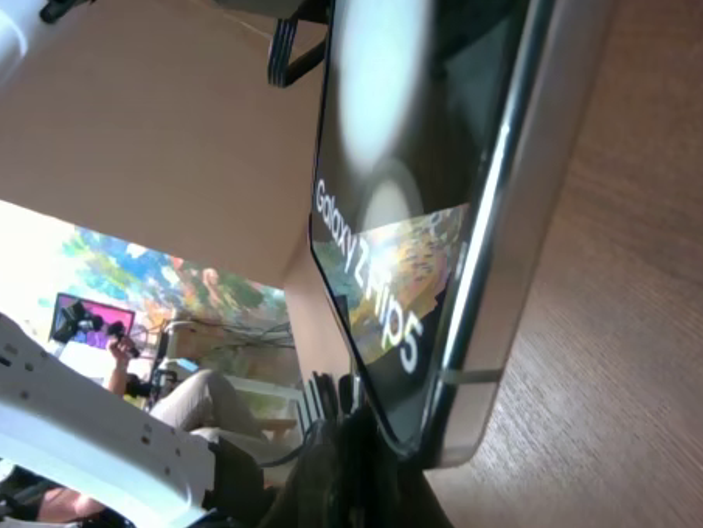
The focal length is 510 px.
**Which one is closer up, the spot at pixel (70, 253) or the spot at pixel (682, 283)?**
the spot at pixel (682, 283)

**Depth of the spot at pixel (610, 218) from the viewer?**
30.9 centimetres

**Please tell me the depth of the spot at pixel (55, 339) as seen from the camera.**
218.4 centimetres

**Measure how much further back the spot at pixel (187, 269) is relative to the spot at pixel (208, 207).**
146.8 centimetres

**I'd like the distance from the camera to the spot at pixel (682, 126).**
28.2 centimetres

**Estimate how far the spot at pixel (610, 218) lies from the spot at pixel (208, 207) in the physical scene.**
71.3 centimetres

